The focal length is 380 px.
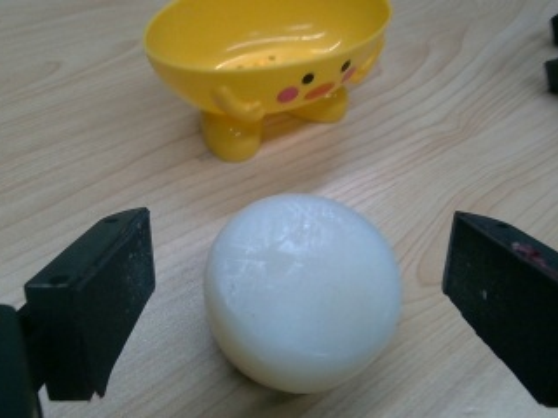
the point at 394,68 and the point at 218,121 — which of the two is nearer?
the point at 218,121

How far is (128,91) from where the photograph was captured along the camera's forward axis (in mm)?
214

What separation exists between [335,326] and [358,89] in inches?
6.82

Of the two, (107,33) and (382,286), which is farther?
(107,33)

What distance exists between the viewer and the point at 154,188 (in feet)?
0.578

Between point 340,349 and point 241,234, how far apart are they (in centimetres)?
4.7

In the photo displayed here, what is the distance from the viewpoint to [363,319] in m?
0.113

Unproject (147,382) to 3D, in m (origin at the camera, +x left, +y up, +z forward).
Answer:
(0.045, -0.060, 0.128)

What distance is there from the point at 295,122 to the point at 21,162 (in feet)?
0.464

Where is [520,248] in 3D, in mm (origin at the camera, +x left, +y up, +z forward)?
(-48, -8, 77)

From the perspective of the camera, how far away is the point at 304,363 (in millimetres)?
107

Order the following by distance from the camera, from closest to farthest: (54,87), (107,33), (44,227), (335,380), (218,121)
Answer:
(335,380) → (44,227) → (218,121) → (54,87) → (107,33)

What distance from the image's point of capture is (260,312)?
0.362 feet

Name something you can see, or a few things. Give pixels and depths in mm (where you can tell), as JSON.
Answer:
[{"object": "yellow duck-faced bowl", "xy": [271, 60]}, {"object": "white ball", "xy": [302, 291], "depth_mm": 114}]

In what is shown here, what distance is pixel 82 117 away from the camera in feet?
0.648

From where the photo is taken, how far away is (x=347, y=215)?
0.441 ft

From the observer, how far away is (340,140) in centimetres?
21.2

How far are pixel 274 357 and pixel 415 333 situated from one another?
70mm
